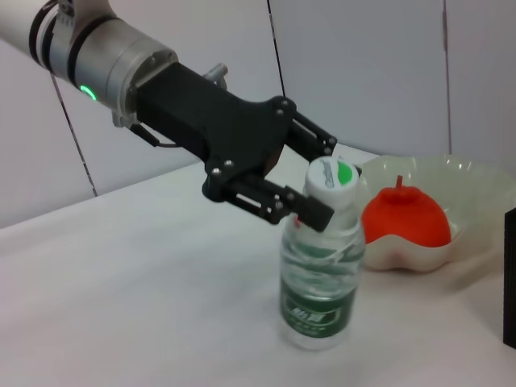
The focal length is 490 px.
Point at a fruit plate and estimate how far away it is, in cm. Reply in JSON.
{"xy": [435, 172], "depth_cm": 58.6}
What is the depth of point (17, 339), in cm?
50.3
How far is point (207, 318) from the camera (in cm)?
47.6
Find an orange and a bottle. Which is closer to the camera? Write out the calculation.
Orange: pixel (403, 218), depth ~ 47.1 cm
Bottle: pixel (322, 282), depth ~ 34.5 cm
Comparison: 34.5 < 47.1
Closer: bottle
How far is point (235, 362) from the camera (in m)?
0.412
